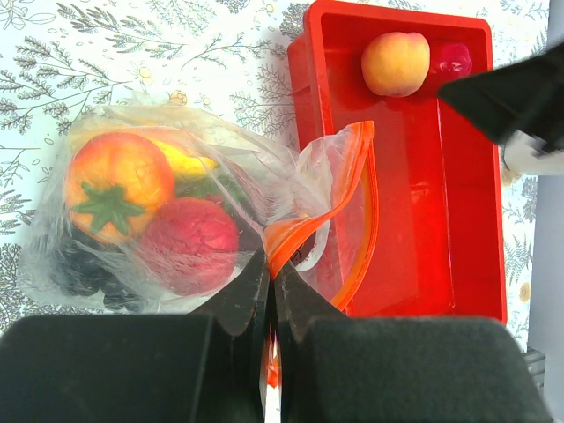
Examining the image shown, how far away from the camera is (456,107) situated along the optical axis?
0.952ft

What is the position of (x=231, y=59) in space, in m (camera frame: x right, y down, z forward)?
(-0.047, -0.166, 0.369)

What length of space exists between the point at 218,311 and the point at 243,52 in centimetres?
35.7

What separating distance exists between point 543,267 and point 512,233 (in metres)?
0.14

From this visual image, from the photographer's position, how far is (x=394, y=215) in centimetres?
48.7

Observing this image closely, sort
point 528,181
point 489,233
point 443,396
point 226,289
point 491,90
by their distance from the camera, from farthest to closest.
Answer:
point 528,181, point 489,233, point 491,90, point 226,289, point 443,396

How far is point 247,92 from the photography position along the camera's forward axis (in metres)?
0.38

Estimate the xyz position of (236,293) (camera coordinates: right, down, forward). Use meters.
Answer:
(-0.010, 0.021, 0.093)

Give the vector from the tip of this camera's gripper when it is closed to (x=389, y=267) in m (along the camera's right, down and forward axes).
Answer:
(0.164, 0.057, 0.340)

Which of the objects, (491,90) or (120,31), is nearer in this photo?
(491,90)

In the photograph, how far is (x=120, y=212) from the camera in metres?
0.24

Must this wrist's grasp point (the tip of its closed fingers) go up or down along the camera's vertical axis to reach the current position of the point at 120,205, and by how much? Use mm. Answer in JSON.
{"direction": "up", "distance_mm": 24}

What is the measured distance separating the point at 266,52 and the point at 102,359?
408 mm

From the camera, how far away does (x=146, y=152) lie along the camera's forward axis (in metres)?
0.24

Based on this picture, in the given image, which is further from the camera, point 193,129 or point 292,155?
point 292,155

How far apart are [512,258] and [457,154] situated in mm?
282

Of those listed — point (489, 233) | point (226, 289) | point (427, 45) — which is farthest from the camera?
point (489, 233)

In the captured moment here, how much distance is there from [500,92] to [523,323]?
0.61 meters

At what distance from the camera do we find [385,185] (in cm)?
47.6

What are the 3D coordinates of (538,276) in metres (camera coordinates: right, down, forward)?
(0.545, 0.127, 0.707)

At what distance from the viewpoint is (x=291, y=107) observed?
0.41 metres

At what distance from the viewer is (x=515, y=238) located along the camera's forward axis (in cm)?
64.8

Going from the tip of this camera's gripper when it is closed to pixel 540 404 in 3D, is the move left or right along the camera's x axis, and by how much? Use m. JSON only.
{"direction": "right", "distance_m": 0.023}

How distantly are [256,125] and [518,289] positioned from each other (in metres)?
0.62

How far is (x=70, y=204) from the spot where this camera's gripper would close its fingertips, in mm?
163

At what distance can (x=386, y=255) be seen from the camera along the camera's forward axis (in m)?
0.48
